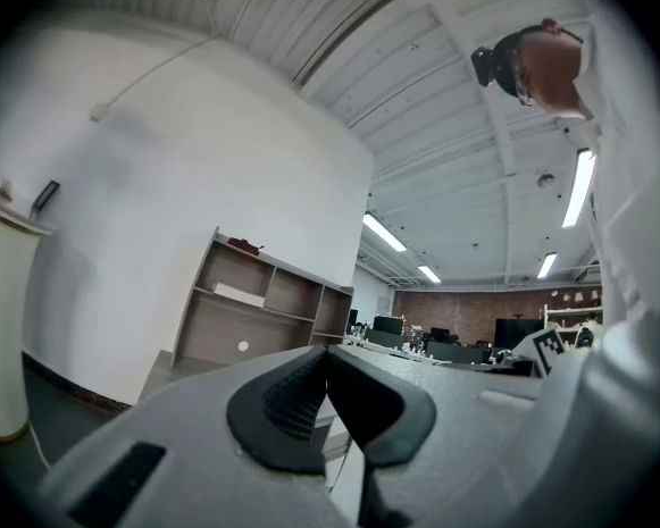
Can you tell how far the spot at (444,201) is from the camera? In m, please. Digits only.
Answer:
2.10
I'd like the distance from the camera to the spot at (419,287). In m, please. Digits only.
Answer:
5.05
the depth at the spot at (300,131)? In m, please. Digits only.
Answer:
1.11
